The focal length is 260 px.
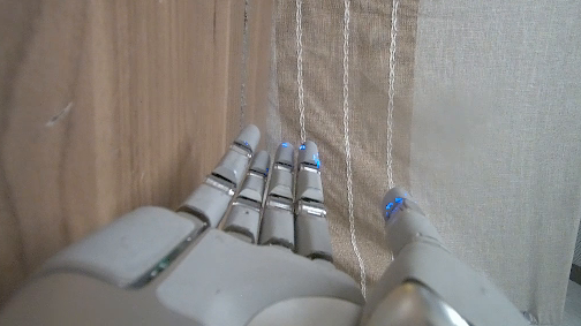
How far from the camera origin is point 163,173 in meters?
0.160

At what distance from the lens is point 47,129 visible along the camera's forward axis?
87 millimetres

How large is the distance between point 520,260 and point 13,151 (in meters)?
0.934

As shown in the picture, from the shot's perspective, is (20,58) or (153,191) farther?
(153,191)

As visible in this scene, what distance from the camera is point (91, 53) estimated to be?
0.103 metres

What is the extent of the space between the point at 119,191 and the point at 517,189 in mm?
825

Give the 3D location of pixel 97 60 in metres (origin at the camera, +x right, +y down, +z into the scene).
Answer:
(-0.074, -0.036, 0.106)

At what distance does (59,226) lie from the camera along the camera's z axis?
0.092 meters

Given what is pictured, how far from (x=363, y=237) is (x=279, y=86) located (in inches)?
16.13

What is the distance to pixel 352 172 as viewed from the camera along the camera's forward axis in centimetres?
63.1

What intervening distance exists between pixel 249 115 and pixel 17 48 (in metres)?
0.332

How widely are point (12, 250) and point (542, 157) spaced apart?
2.891 feet

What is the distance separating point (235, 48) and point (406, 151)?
48.2cm

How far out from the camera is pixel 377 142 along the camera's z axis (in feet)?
2.052

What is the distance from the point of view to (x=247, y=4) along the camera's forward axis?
34.7 centimetres

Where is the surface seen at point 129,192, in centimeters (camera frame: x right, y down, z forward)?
(-7.8, 1.4, 13.0)

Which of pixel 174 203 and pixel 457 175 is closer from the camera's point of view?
pixel 174 203

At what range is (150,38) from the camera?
0.463ft

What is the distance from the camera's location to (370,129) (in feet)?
2.040

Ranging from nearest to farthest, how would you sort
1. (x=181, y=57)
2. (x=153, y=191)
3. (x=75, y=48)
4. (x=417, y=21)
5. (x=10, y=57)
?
(x=10, y=57) < (x=75, y=48) < (x=153, y=191) < (x=181, y=57) < (x=417, y=21)

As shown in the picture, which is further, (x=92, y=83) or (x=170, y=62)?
(x=170, y=62)

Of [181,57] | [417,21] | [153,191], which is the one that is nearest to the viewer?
[153,191]

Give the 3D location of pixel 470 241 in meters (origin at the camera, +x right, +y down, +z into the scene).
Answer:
(0.480, 0.193, 0.648)
